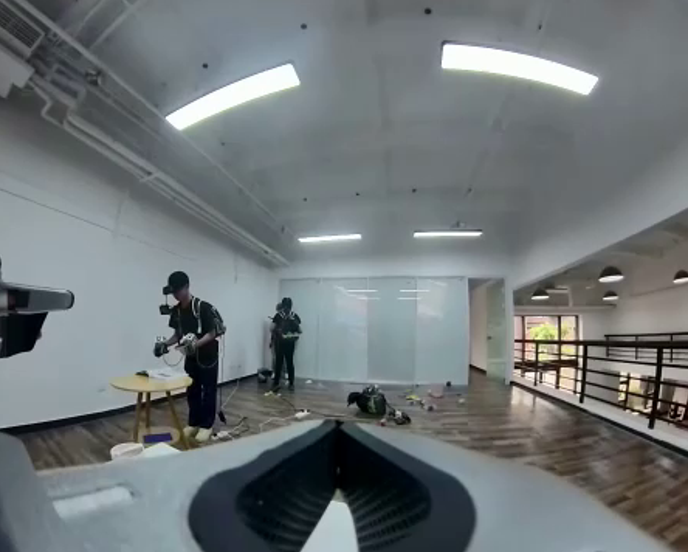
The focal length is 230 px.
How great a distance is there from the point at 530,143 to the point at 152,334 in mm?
5300

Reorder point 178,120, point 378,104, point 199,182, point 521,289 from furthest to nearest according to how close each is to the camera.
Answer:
point 521,289
point 199,182
point 378,104
point 178,120

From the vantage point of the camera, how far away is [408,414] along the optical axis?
2.537 metres

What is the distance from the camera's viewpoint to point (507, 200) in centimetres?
374.9

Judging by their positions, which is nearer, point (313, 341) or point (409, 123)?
point (409, 123)

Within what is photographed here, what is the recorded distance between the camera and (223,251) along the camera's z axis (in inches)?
146.94

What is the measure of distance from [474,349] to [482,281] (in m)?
1.980

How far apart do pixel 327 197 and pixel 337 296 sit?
1.964 m

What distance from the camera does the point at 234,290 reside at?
12.921 feet

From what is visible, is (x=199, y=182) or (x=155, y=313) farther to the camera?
(x=199, y=182)

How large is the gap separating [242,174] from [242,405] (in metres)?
3.431

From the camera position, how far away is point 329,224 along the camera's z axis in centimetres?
494.3

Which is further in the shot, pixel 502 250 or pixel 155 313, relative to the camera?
pixel 502 250

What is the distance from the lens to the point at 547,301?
4.645m

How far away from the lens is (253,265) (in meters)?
4.509

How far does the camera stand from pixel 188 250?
117.69 inches

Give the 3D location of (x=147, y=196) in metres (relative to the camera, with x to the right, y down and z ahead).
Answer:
(-2.340, -1.056, 2.360)

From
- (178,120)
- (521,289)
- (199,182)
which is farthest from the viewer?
(521,289)

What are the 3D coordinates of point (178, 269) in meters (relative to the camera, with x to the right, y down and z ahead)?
(-2.216, -0.160, 2.815)

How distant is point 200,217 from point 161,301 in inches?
47.89

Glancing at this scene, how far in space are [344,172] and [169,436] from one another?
3.852 meters

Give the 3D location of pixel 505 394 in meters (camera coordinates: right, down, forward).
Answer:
(2.654, 1.819, 3.058)

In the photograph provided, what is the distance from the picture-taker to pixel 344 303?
4.814 meters
